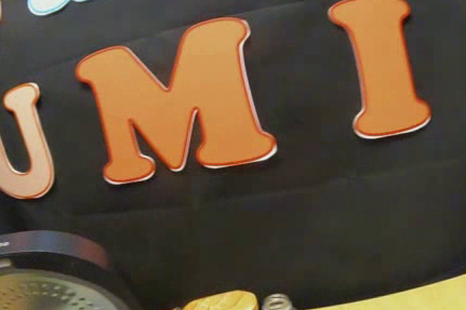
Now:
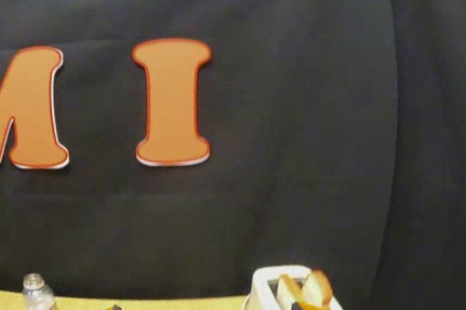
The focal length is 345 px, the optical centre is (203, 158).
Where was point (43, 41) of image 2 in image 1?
[217, 13]
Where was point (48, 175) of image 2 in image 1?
[248, 172]
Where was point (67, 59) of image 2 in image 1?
[254, 29]
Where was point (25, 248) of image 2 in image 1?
[228, 264]
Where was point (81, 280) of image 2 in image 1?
[302, 288]
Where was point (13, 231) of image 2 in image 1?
[208, 243]
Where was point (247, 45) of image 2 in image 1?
out of view
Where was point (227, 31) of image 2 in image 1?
out of view
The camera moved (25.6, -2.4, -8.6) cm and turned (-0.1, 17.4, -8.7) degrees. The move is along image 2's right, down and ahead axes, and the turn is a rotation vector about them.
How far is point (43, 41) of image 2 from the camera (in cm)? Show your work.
Match in image 1: (217, 13)
Lens distortion: too large to triangulate
Depth ~ 69.9 cm
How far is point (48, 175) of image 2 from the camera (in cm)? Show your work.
Match in image 1: (248, 172)
Lens distortion: too large to triangulate
Depth ~ 76.4 cm
